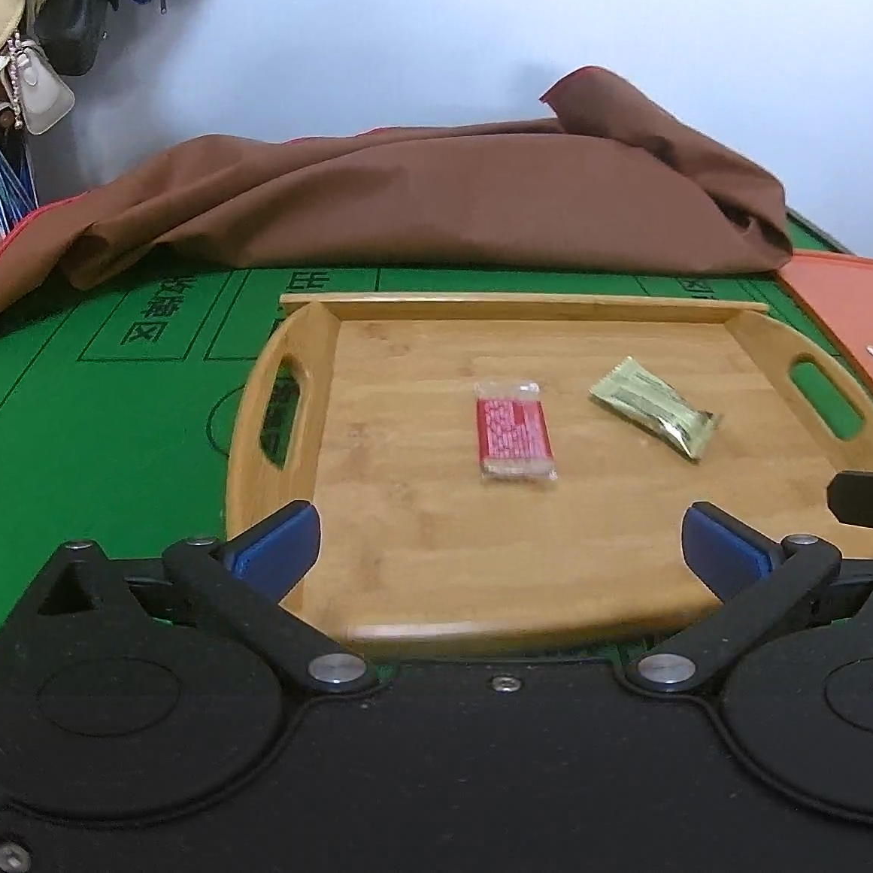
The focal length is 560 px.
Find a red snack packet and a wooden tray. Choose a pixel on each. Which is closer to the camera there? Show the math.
Red snack packet: at (514, 430), depth ≈ 29.7 cm
Wooden tray: at (659, 618), depth ≈ 20.4 cm
Depths: 20.4 < 29.7
Closer to the camera: wooden tray
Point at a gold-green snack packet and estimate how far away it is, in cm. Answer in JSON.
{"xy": [656, 407], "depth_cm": 31.5}
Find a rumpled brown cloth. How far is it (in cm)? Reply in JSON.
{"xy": [434, 197], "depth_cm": 47.5}
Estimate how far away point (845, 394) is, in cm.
32.3
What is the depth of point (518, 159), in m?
0.535
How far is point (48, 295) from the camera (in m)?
0.398
